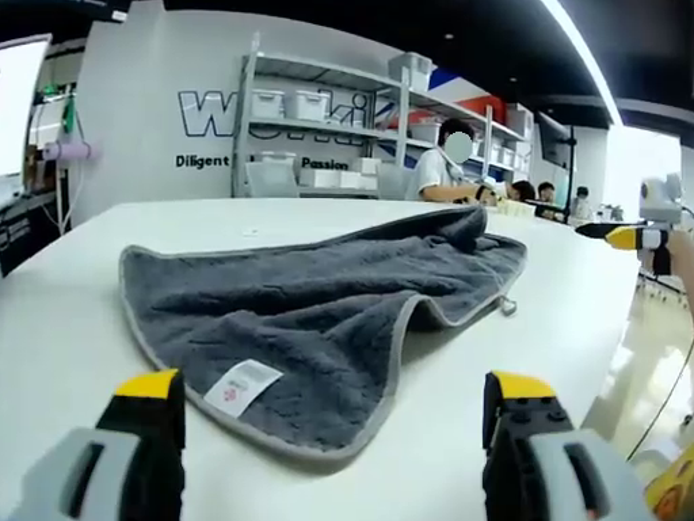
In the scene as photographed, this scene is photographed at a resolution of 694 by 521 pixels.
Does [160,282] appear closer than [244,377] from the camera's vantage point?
No

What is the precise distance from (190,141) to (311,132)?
1208 millimetres

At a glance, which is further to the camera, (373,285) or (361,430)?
(373,285)

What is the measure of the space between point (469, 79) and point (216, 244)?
445.9 cm

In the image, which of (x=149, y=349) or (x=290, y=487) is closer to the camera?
(x=290, y=487)

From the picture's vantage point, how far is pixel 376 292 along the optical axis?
305 millimetres

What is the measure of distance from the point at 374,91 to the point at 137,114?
239.3cm

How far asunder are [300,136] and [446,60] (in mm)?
2291

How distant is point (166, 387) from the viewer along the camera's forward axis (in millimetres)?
83

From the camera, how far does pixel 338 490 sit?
0.399 feet

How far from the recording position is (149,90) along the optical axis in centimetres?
169.7

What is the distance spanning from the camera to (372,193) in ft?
8.167

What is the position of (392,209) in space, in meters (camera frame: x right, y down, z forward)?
(0.181, -0.202, 1.123)

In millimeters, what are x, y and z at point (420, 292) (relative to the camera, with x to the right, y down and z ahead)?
(88, 38, 334)

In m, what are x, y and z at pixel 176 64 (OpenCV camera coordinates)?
(-1.520, -1.708, 1.749)

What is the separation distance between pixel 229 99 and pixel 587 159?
19.560 feet

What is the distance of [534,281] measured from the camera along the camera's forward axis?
1.517ft

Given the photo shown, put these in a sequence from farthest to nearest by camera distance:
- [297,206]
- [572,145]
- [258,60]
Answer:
[258,60] → [572,145] → [297,206]

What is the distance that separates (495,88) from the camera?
355.1cm

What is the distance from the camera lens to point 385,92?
2696 mm

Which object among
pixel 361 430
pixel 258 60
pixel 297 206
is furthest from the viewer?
pixel 258 60

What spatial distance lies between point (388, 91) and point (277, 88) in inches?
46.21

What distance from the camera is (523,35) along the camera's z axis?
6.575 feet
